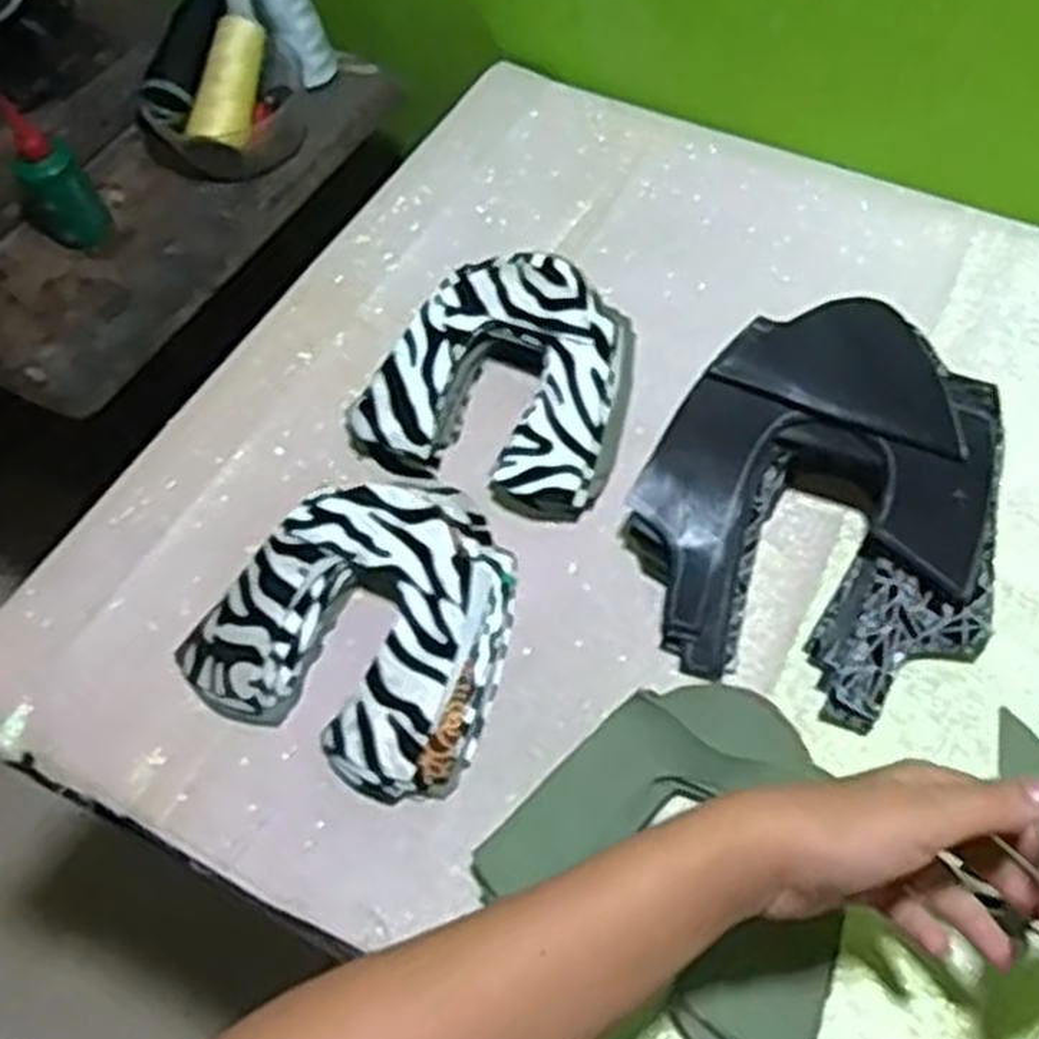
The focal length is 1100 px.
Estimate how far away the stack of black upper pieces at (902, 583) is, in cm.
60.4
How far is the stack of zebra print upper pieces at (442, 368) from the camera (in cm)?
69.7
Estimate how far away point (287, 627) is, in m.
0.596
